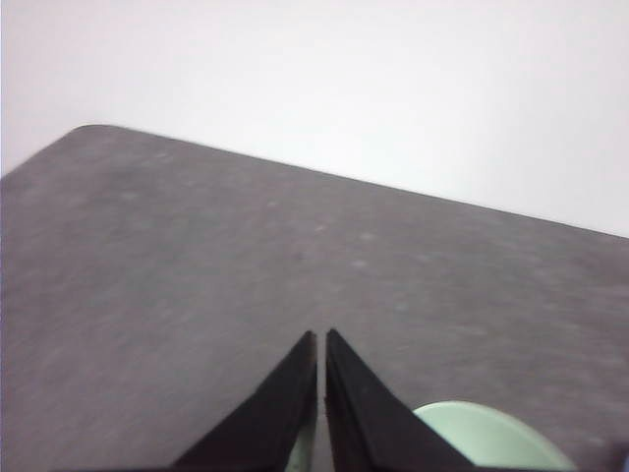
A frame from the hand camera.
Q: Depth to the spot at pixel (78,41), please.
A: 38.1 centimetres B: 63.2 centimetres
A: B
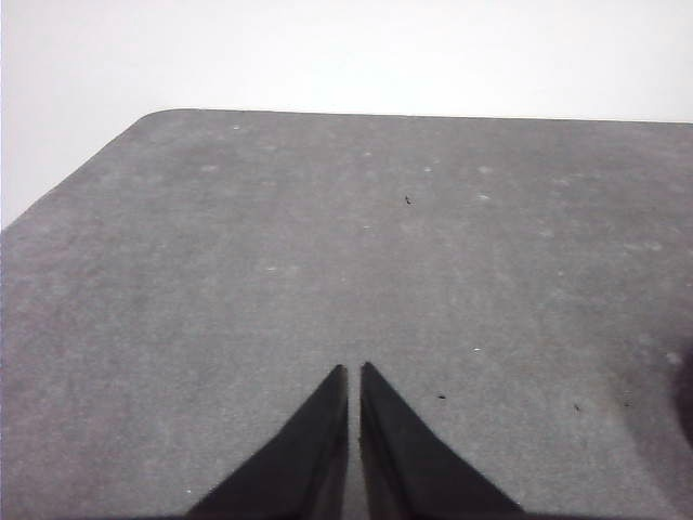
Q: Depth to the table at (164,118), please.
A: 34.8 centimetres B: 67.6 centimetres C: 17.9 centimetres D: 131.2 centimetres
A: B
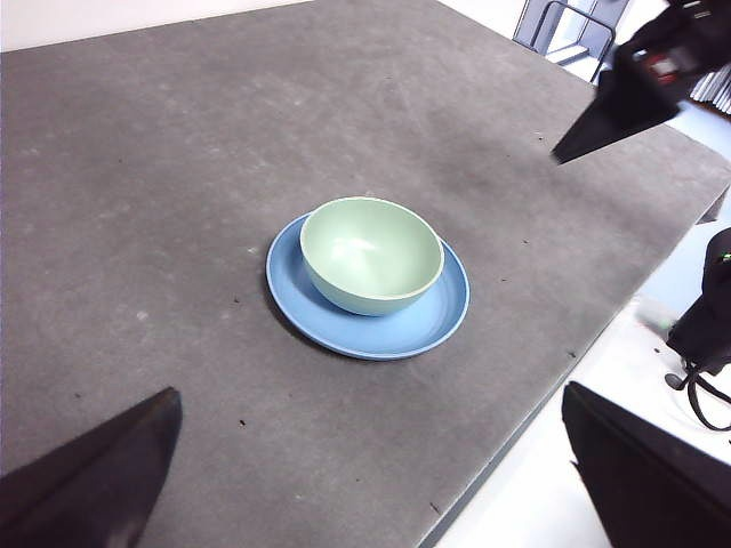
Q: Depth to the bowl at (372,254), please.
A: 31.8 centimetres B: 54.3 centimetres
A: B
